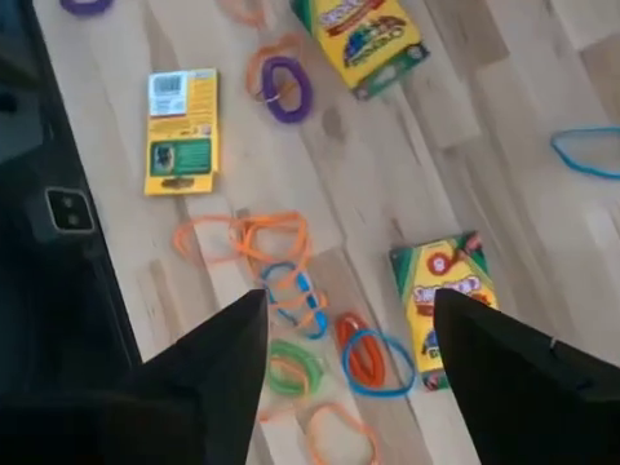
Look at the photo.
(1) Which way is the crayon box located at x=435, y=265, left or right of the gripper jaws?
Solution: Right.
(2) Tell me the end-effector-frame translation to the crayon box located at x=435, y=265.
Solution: Right by 80 mm / down by 85 mm / forward by 200 mm.
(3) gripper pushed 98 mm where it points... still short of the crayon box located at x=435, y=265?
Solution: Yes.
